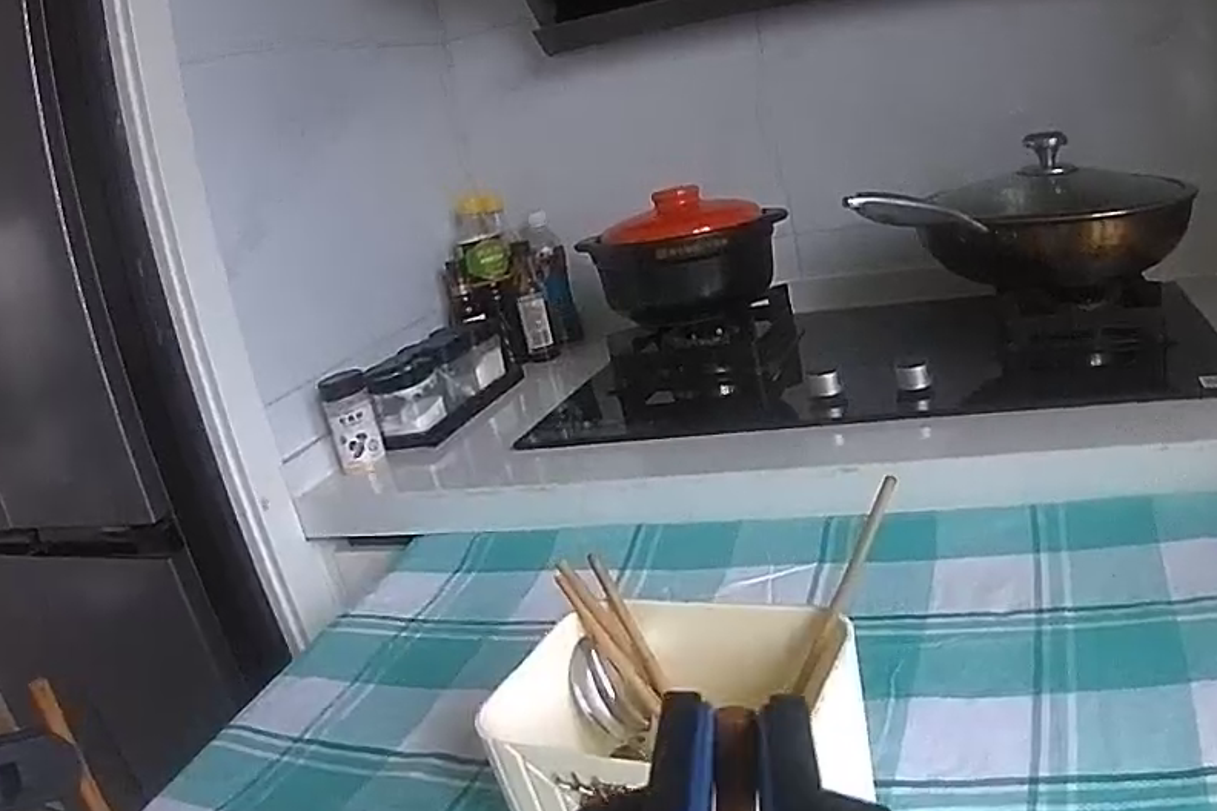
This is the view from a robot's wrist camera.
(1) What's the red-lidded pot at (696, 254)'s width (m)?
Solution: Approximately 0.205 metres.
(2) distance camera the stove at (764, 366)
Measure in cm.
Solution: Its depth is about 107.2 centimetres.
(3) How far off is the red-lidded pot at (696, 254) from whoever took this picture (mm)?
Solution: It's about 1016 millimetres away.
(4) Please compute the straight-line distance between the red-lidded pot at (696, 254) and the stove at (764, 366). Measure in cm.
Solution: Approximately 15.1 centimetres.
